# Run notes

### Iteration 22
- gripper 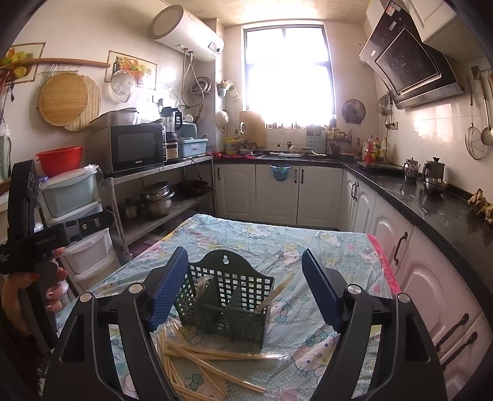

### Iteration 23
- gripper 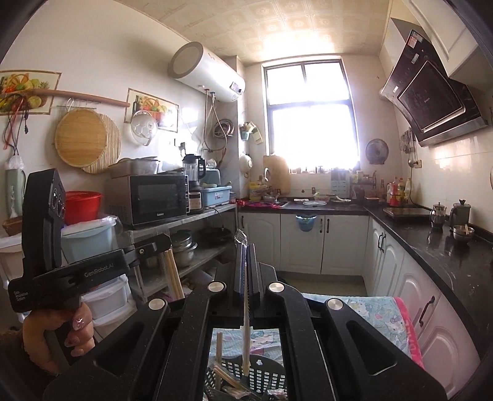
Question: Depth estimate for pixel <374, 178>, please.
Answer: 1.69 metres

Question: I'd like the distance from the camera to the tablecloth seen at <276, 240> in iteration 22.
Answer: 0.64 metres

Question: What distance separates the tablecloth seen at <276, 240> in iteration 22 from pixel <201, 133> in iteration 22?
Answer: 1.79 metres

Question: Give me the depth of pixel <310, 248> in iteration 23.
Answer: 1.63 metres

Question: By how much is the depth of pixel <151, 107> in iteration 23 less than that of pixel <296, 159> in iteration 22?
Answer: 0.35 metres

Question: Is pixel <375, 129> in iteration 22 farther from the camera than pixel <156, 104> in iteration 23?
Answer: yes

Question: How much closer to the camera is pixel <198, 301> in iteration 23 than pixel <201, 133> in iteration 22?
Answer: 1.98 metres

